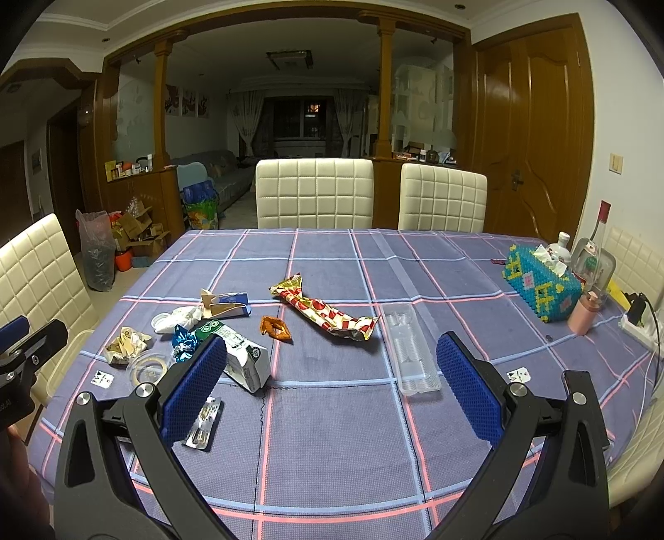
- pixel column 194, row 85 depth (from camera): 3.182 metres
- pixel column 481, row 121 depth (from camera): 1.614 metres
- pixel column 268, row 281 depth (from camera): 0.497 metres
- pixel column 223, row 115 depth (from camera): 4.698 metres
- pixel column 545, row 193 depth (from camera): 1.091 metres
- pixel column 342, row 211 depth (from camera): 0.854 metres
